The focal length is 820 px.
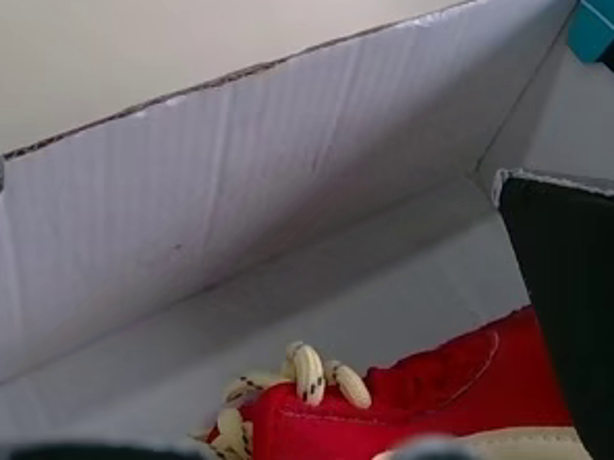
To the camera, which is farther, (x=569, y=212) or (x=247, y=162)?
(x=247, y=162)

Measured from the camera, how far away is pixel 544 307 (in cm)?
9.8

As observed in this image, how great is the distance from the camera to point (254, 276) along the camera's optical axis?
0.245 metres

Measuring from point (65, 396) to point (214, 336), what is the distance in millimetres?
44

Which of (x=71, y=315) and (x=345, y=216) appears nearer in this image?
(x=71, y=315)

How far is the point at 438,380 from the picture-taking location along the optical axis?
20.8 centimetres

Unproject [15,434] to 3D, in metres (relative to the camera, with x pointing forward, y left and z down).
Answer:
(0.202, 0.073, 0.051)

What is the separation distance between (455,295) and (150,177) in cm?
11.7

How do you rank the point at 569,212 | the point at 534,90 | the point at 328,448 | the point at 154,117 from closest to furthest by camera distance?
the point at 569,212 < the point at 154,117 < the point at 328,448 < the point at 534,90

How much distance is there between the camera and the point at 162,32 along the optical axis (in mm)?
286

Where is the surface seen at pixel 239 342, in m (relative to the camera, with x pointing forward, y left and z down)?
(0.233, 0.019, 0.031)

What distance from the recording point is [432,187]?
0.277m

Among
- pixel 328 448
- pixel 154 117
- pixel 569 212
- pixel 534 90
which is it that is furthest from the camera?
pixel 534 90

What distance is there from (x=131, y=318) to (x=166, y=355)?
0.046ft

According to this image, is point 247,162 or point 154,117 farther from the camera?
point 247,162

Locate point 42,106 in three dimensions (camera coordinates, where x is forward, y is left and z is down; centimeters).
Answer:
(25.2, 8.4, -3.9)

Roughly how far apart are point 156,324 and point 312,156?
0.064 metres

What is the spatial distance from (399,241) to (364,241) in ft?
0.038

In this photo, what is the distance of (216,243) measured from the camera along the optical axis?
0.720 feet

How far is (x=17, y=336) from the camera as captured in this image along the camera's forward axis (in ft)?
0.643

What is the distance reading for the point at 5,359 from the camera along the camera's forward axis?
0.657ft

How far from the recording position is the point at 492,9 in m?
0.207

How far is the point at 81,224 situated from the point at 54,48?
4.65 inches
